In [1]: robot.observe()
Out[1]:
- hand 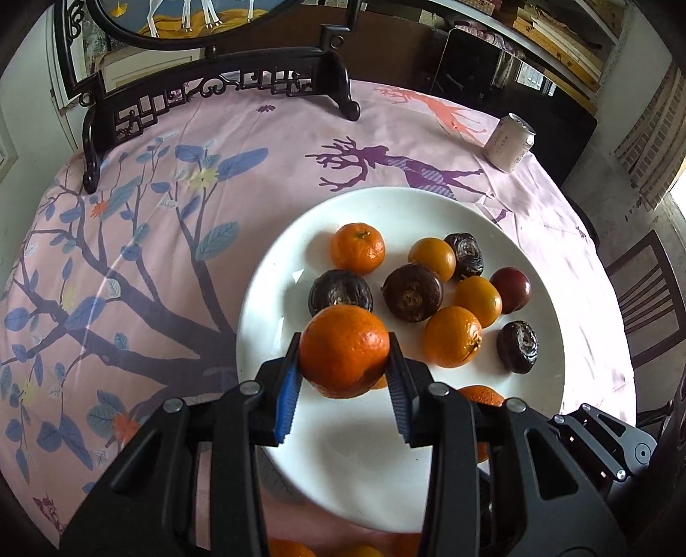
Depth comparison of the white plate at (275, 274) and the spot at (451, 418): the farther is the white plate at (275, 274).
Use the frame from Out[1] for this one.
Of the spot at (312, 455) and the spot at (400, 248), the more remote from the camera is the spot at (400, 248).
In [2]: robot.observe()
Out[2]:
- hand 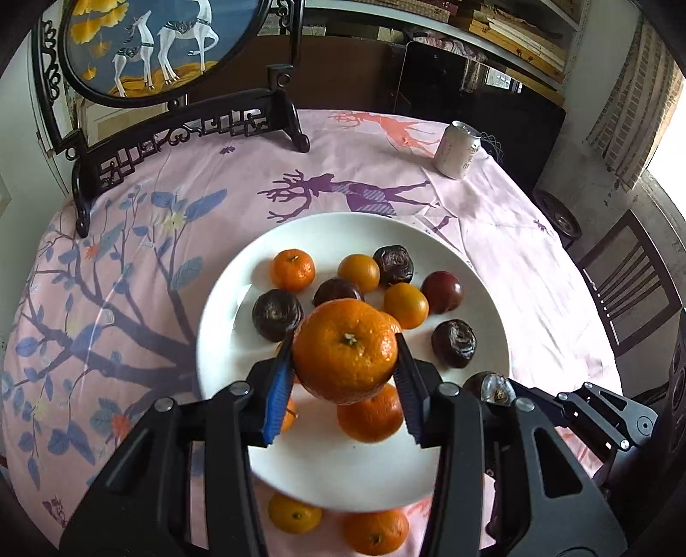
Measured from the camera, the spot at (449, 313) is 23.6 centimeters away.
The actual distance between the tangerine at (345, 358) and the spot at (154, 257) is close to 25.4 centimeters.
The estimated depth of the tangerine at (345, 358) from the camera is 9.2 centimeters.
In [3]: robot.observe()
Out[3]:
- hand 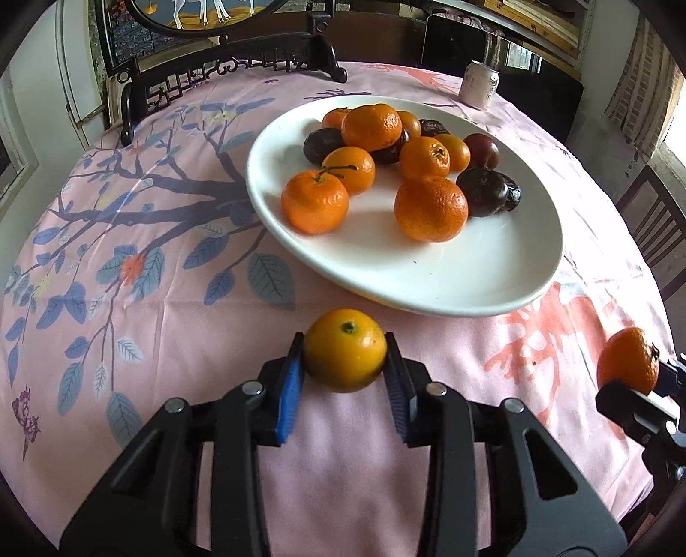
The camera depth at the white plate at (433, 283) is 14.9 centimeters.
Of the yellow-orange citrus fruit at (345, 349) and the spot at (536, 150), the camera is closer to the yellow-orange citrus fruit at (345, 349).
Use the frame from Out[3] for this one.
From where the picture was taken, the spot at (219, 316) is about 13.5 centimeters away.
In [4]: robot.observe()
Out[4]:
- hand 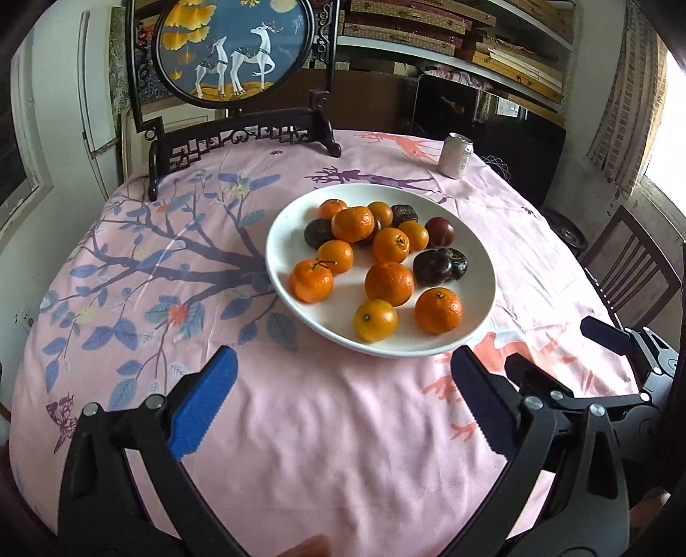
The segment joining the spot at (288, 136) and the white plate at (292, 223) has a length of 31.9 centimeters.
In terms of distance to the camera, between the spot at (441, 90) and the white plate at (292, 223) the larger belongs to the spot at (441, 90).
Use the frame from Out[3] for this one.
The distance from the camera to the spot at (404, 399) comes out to 7.5 centimeters.
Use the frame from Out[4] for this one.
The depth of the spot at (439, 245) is 31.0 centimeters.
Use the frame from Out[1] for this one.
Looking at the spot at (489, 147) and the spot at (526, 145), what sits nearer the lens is the spot at (526, 145).
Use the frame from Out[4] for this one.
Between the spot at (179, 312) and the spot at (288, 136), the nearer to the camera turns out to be the spot at (179, 312).
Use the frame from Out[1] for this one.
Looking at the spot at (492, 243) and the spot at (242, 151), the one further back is the spot at (242, 151).
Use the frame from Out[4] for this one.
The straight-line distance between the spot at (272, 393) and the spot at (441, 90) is 125.8 centimeters.
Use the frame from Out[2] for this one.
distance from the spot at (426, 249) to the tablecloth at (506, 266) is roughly 13.3 centimeters
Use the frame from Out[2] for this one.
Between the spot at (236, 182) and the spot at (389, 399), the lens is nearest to the spot at (389, 399).
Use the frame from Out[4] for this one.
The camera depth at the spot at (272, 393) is 18.9 centimeters.
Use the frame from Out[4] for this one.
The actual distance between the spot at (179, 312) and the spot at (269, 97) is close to 111.3 centimeters.
